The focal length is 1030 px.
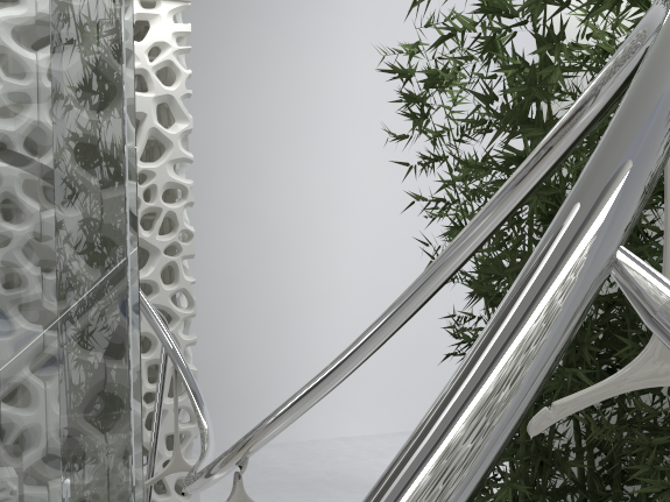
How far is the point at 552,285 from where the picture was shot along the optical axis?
0.74 m

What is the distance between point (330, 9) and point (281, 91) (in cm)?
86

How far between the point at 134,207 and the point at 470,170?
3.06 m

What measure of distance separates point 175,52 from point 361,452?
3663mm

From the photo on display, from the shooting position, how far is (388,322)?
100 inches

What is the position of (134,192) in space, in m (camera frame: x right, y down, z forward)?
(-0.29, -0.08, 1.52)

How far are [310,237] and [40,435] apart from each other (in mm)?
7560

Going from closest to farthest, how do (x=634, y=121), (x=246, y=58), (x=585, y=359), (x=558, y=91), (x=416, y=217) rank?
(x=634, y=121) → (x=585, y=359) → (x=558, y=91) → (x=246, y=58) → (x=416, y=217)

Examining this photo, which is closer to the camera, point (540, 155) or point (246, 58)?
point (540, 155)

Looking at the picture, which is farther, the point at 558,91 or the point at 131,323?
the point at 558,91

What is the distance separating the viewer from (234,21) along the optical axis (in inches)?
346

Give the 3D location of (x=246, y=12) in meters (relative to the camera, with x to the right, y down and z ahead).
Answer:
(-0.73, -1.98, 8.83)

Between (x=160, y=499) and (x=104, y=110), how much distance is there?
5.07 metres

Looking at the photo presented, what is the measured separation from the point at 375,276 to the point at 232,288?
4.31 feet

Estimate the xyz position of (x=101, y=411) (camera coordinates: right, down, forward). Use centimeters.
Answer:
(-33, 23, 150)

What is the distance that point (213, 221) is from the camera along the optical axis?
28.5ft

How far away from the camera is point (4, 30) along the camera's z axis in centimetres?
146

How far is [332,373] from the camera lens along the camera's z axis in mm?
2711

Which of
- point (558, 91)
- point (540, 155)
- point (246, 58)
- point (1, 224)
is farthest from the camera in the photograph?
point (246, 58)

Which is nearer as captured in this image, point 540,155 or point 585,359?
point 540,155

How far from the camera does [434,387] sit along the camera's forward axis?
9.44m

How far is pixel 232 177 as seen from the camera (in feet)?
28.7

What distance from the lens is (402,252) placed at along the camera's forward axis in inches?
367
